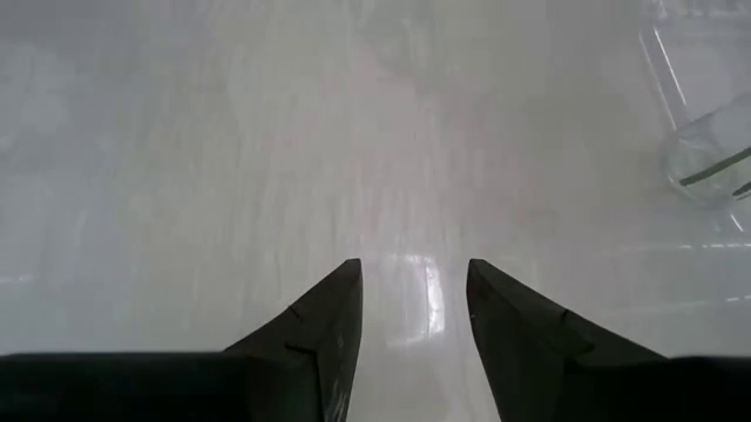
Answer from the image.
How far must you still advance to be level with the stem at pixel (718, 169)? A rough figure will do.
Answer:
16 cm
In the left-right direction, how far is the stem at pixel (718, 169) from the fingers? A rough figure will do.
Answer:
23 cm to the right
